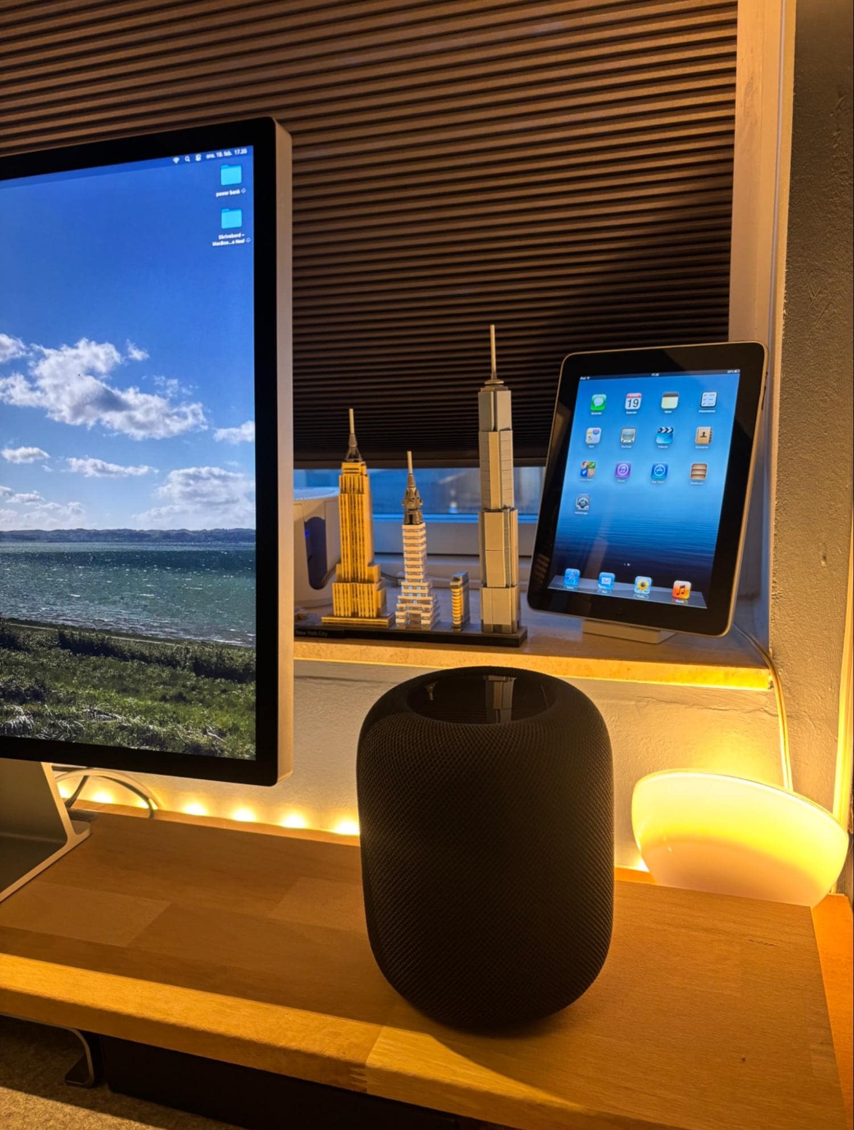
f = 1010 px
Where along the depth axis is the lego base plate, counting from the camera? [centimeters] Answer: Depth: 85.6 centimeters.
Along the viewing direction, how far away is the lego skyscraper model at (496, 506)? [centimeters] Answer: 81.1 centimeters from the camera.
What's the distance to point (692, 401) from the camera position? [centimeters] Answer: 79.9 centimeters, roughly.
Out of point (46, 863) and point (440, 944), which one is the farther away? Answer: Point (46, 863) lies farther out.
What's the z-distance of point (213, 386) from the camera? [centimeters] Answer: 65.4 centimeters or so.
Length of the straight line joining the lego base plate at (409, 634) and the lego skyscraper model at (496, 506)? [centimeters] Answer: About 13.5 centimeters.
